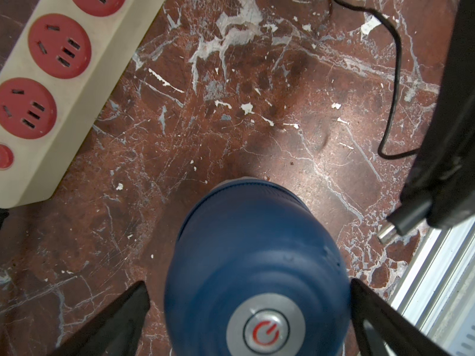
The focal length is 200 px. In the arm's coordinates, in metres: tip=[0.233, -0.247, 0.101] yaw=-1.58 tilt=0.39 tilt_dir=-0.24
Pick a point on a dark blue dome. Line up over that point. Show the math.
Dark blue dome: at (255, 252)
Spot straight below the gripper: (245, 290)
Gap right in the image ≈ 0.002 m
Gap up in the image ≈ 0.026 m
Image right, in the arm's axes = (cos(yaw), sin(yaw)) = (cos(-1.58), sin(-1.58)) = (-0.009, -1.000)
Image up, in the arm's axes = (-sin(yaw), cos(yaw)) = (1.000, -0.009)
Move = gap right * image right + gap up * image up = 0.002 * (-0.009, -1.000) + 0.026 * (1.000, -0.009) = (0.026, -0.002) m
Goal = tip + move = (0.233, -0.247) + (0.026, -0.002) = (0.259, -0.249) m
Length of the move = sqrt(0.026^2 + (-0.002)^2) = 0.026 m
Lined up already (within 0.02 m)? 0.026 >= 0.02, so no
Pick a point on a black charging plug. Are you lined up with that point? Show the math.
Black charging plug: at (394, 226)
Spot straight below the gripper: (245, 290)
Gap right in the image ≈ 0.052 m
Gap up in the image ≈ 0.035 m
Image right, in the arm's axes = (cos(yaw), sin(yaw)) = (cos(-1.58), sin(-1.58)) = (-0.009, -1.000)
Image up, in the arm's axes = (-sin(yaw), cos(yaw)) = (1.000, -0.009)
Move = gap right * image right + gap up * image up = 0.052 * (-0.009, -1.000) + 0.035 * (1.000, -0.009) = (0.035, -0.052) m
Goal = tip + move = (0.233, -0.247) + (0.035, -0.052) = (0.268, -0.299) m
Length of the move = sqrt(0.035^2 + (-0.052)^2) = 0.063 m
Lined up (within 0.02 m)? 0.063 >= 0.02, so no
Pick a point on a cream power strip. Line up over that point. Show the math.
Cream power strip: at (23, 107)
Spot straight below the gripper: (245, 290)
Gap right in the image ≈ -0.140 m
Gap up in the image ≈ 0.090 m
Image right, in the arm's axes = (cos(yaw), sin(yaw)) = (cos(-1.58), sin(-1.58)) = (-0.009, -1.000)
Image up, in the arm's axes = (-sin(yaw), cos(yaw)) = (1.000, -0.009)
Move = gap right * image right + gap up * image up = -0.140 * (-0.009, -1.000) + 0.090 * (1.000, -0.009) = (0.091, 0.139) m
Goal = tip + move = (0.233, -0.247) + (0.091, 0.139) = (0.324, -0.108) m
Length of the move = sqrt(0.091^2 + 0.139^2) = 0.166 m
Lined up already (within 0.02 m)? 0.166 >= 0.02, so no
